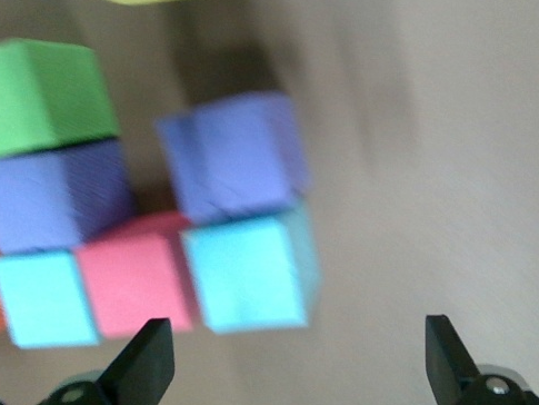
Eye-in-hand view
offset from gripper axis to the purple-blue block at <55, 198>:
left by 149 millimetres, up by 29 millimetres
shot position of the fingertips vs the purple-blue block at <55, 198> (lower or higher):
lower
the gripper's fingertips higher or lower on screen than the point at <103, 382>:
higher
